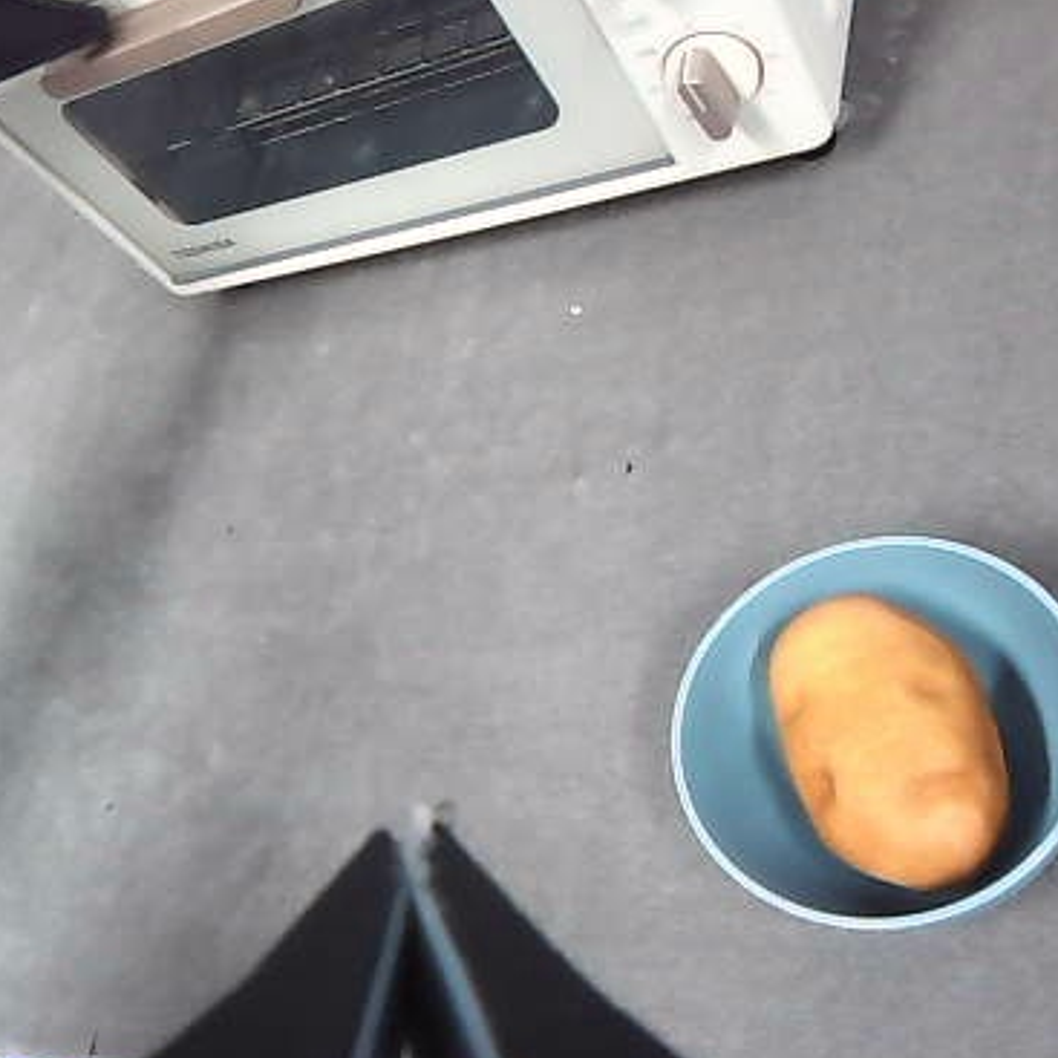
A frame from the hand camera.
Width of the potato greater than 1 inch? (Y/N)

Y

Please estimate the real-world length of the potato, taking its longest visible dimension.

Around 3.5 inches

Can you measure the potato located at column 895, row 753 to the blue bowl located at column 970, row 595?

Around 2.5 inches

